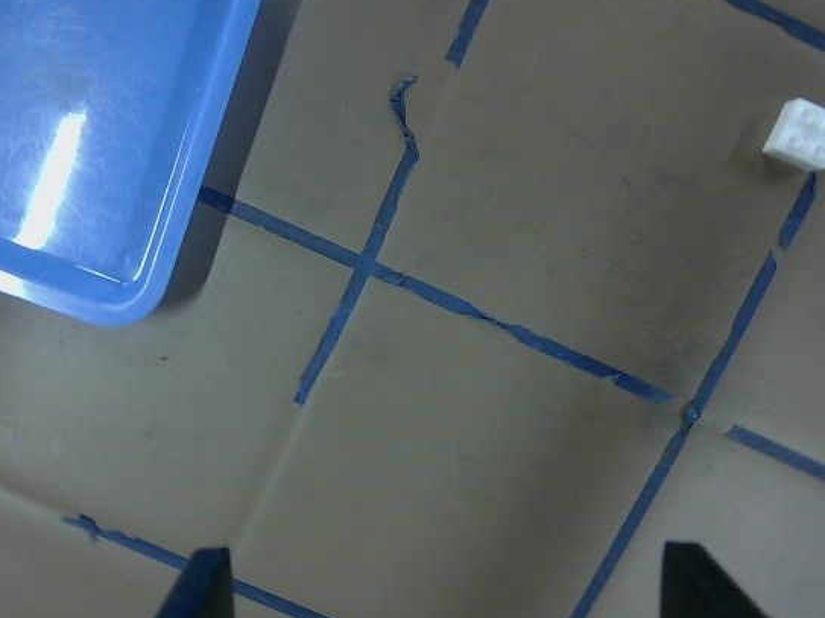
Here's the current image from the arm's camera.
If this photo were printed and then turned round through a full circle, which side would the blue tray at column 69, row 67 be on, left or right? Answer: left
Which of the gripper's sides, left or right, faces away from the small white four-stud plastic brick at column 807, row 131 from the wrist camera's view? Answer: left
